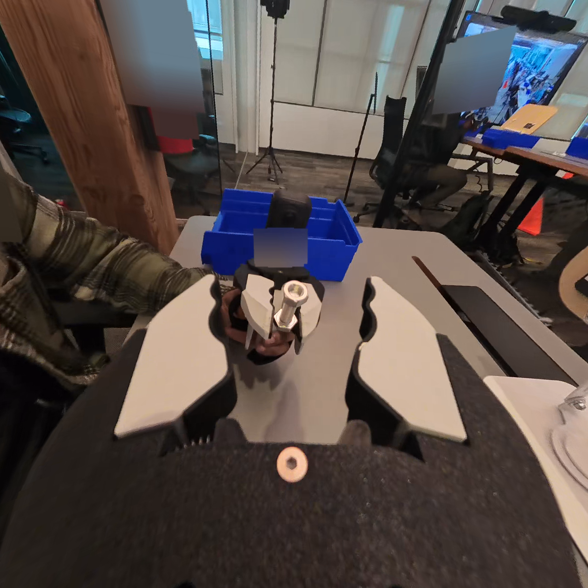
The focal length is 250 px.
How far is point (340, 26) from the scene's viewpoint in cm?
363.5

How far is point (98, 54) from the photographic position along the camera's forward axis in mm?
474

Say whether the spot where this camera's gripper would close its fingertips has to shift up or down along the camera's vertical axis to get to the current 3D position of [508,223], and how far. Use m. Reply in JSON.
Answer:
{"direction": "up", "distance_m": 0.580}

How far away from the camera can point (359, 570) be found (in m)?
0.037

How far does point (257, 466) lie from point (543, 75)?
207.72 inches

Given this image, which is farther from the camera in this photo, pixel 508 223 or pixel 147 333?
pixel 508 223

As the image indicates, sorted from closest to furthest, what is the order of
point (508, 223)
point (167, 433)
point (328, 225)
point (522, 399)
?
point (167, 433)
point (522, 399)
point (328, 225)
point (508, 223)

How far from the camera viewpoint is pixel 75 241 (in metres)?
0.352

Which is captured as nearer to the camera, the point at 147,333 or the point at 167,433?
the point at 167,433

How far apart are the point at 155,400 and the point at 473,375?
9.0 centimetres

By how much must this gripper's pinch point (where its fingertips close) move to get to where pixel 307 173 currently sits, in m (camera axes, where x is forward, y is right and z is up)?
(3.649, 0.210, 1.848)

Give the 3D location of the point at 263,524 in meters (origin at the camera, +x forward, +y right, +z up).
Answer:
(0.042, -0.005, -0.039)

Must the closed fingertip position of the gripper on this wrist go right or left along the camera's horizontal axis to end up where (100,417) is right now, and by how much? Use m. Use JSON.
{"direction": "left", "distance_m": 0.047}

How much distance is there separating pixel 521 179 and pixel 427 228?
741 millimetres

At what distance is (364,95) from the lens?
4163 millimetres

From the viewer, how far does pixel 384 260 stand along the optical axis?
61.6cm

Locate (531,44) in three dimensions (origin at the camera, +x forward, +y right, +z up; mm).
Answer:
(2950, 2840, 2979)

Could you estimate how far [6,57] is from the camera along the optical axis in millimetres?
2784

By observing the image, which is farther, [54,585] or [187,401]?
[187,401]

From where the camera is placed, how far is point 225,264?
0.474 m

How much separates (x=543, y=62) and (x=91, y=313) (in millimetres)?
5242

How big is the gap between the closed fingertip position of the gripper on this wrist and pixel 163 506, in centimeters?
11.3

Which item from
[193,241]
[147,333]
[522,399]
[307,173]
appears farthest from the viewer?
[307,173]

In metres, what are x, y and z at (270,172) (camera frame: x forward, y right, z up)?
(3.605, -0.342, 1.779)

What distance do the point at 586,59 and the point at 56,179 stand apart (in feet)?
25.873

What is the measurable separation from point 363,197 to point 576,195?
82.75 inches

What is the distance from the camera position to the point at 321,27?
3625mm
